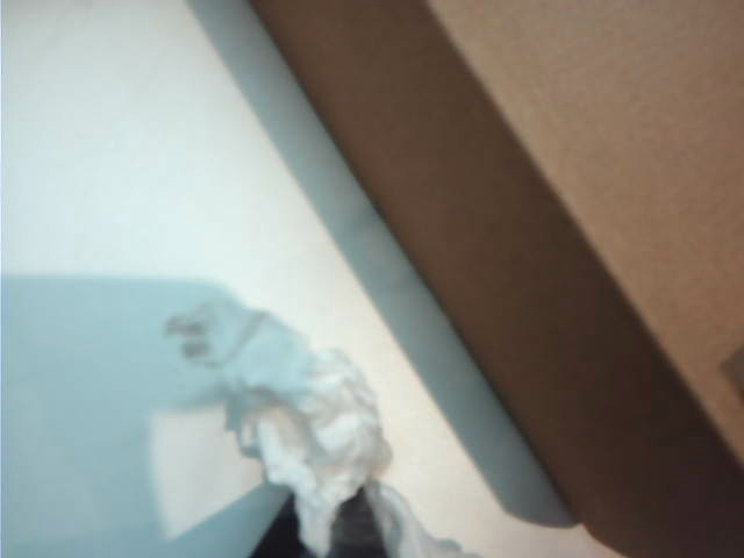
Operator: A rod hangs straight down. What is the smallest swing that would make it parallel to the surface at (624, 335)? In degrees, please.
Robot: ~0°
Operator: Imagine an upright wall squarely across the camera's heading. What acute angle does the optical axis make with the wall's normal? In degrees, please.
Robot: ~76°
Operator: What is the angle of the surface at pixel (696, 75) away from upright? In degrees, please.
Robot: ~89°
